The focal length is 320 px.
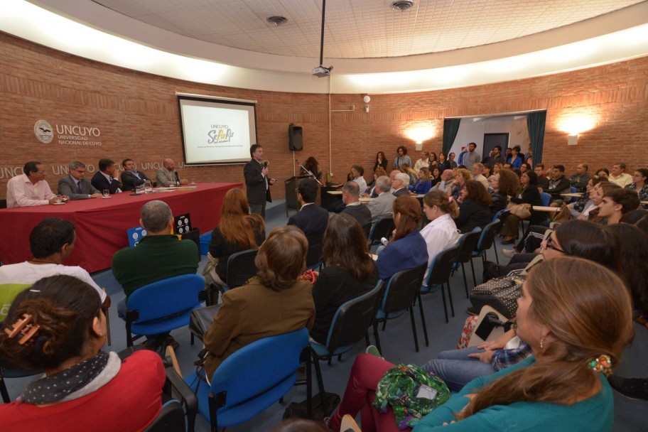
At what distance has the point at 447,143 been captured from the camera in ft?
34.3

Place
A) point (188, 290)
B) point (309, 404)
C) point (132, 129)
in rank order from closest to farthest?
point (309, 404) → point (188, 290) → point (132, 129)

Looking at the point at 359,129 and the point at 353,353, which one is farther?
the point at 359,129

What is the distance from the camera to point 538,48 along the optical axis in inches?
315

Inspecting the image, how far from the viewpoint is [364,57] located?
9.84 meters

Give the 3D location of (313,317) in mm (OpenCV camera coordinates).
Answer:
(-58, 566, 1762)

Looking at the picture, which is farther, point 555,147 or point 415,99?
point 415,99

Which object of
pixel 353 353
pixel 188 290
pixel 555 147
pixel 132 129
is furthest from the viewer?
pixel 555 147

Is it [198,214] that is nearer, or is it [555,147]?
[198,214]

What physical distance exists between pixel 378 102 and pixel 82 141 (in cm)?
853

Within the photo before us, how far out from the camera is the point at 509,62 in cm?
891

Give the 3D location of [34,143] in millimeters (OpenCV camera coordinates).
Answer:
(-4899, -1220, 5336)

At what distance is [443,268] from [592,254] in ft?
4.16

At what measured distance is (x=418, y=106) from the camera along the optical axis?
10695 millimetres

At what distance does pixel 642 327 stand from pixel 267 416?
2.76m

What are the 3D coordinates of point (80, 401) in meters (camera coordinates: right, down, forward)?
(-0.70, 0.54, 0.91)

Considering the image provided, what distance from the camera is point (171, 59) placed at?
7.71m

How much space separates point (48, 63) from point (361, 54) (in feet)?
24.6

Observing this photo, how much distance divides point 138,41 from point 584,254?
8270 mm

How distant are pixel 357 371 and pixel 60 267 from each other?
1.95 metres

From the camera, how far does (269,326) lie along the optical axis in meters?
1.57

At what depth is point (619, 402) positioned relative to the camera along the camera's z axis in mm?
2145

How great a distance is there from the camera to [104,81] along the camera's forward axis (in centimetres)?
645
